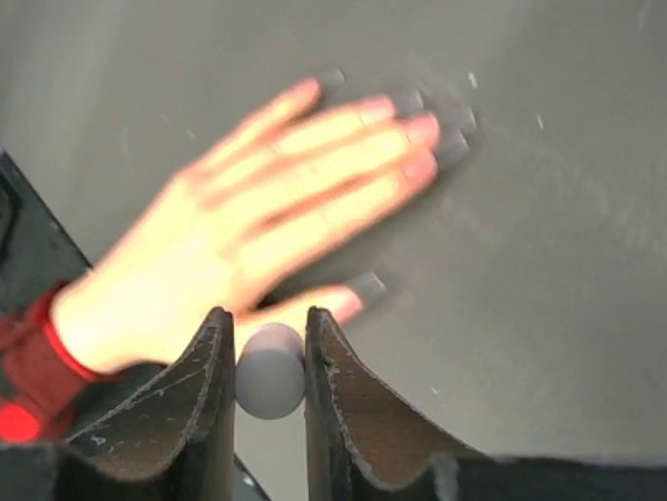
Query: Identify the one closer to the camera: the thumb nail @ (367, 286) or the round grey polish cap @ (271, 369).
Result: The round grey polish cap.
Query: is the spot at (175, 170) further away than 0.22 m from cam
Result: Yes.
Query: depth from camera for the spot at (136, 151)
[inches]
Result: 13.0 in.
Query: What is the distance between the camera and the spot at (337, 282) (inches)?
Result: 10.3 in.
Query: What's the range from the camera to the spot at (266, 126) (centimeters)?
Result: 26.2 cm.
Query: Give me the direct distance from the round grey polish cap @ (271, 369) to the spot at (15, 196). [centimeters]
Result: 33.2 cm.
